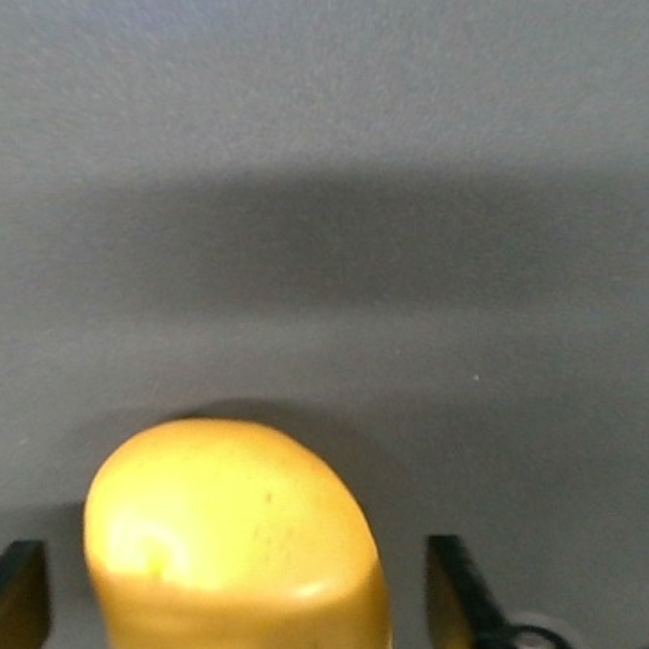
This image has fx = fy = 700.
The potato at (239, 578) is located 0.047 m from the end effector's fingertips.
